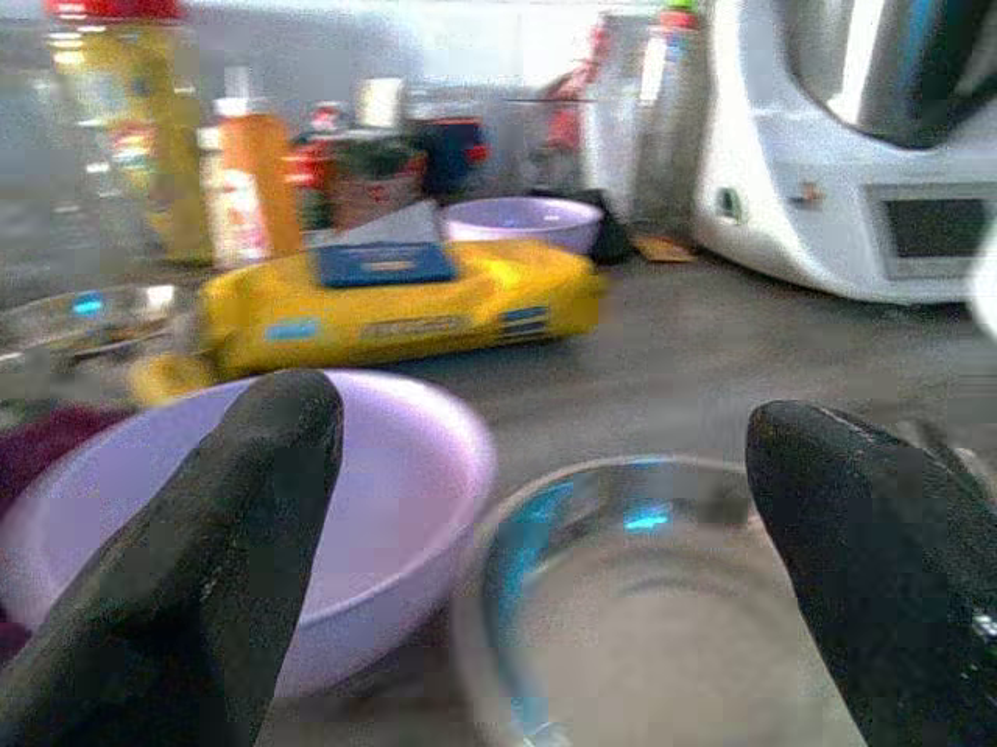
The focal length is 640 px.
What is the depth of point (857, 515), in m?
0.074
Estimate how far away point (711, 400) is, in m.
0.371
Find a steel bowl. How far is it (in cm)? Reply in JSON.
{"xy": [628, 615], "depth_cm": 21.8}
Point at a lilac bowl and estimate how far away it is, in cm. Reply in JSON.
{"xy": [524, 210], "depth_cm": 60.6}
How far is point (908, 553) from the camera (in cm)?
6.5
